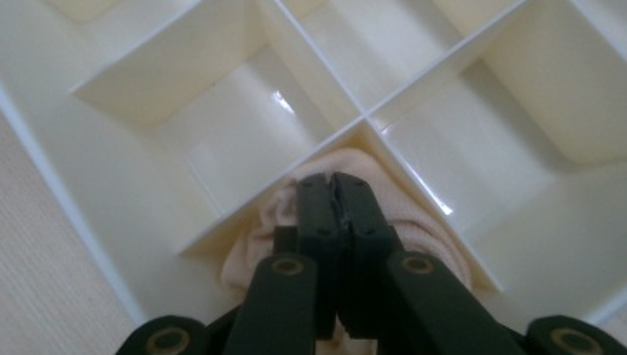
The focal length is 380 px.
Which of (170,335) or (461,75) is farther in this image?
(461,75)

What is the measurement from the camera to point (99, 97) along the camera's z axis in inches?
4.61

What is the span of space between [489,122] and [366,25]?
0.208 ft

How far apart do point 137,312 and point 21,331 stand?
0.129 meters

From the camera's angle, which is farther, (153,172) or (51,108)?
(153,172)

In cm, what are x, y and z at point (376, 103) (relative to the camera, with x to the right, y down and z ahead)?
(2.5, -3.0, 15.4)

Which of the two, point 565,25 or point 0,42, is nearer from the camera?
point 0,42

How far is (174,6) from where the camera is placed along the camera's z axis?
161 mm

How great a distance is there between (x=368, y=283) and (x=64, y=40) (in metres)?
0.141

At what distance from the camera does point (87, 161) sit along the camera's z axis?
0.300 ft

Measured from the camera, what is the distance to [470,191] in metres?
0.150

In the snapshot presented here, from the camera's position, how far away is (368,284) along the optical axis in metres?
0.077

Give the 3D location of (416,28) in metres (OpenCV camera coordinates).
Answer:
(0.042, -0.061, 0.157)

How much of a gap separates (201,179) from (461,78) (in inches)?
4.44

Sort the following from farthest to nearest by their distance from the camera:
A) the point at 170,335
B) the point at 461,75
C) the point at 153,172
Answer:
the point at 461,75, the point at 153,172, the point at 170,335

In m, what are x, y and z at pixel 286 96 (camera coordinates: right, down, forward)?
(-0.011, -0.034, 0.156)

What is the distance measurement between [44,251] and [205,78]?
0.101 metres

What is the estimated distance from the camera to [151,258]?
0.299 ft

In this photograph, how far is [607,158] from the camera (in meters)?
0.133

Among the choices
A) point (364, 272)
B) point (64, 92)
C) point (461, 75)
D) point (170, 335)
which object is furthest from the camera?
point (461, 75)

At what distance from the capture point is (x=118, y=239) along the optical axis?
0.082m

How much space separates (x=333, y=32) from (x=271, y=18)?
0.040 metres

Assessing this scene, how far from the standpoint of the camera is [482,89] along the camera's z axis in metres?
0.153
